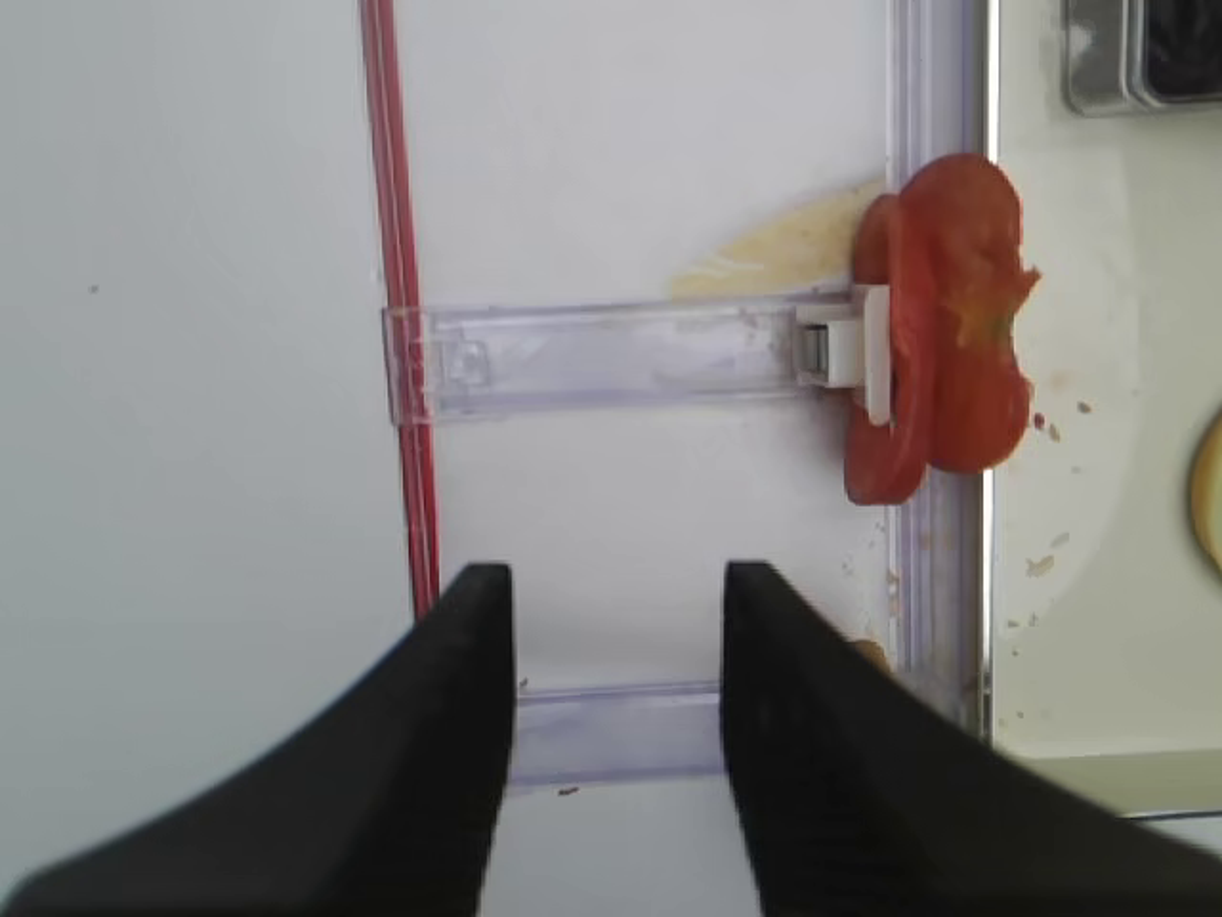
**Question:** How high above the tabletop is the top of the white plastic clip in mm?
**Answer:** 50 millimetres

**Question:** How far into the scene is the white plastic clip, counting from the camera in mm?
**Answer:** 269 millimetres

